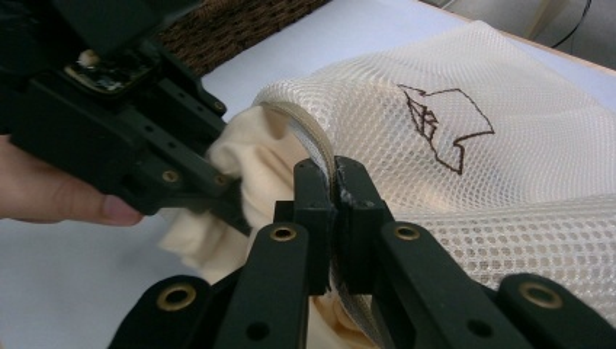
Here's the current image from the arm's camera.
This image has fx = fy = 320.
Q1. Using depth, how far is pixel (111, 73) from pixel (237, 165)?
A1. 5.8cm

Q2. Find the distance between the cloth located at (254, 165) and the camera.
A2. 13.5cm

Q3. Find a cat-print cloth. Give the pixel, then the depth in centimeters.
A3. not in the image

